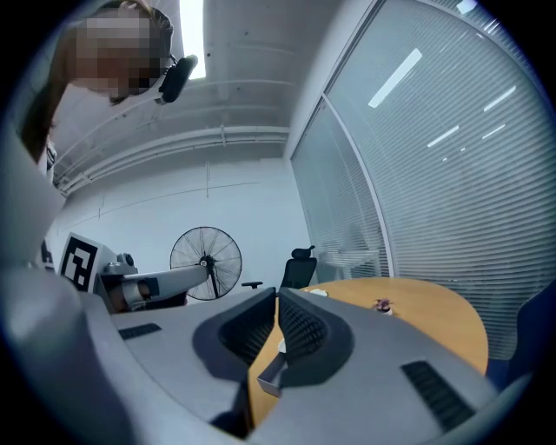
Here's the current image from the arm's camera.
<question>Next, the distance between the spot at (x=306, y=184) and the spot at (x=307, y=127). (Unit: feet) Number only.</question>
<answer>2.3</answer>
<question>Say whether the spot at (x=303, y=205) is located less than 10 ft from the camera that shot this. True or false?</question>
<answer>true</answer>
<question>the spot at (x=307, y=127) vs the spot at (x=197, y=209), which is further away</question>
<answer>spot at (x=197, y=209)</answer>
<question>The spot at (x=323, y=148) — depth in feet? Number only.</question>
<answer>3.9</answer>
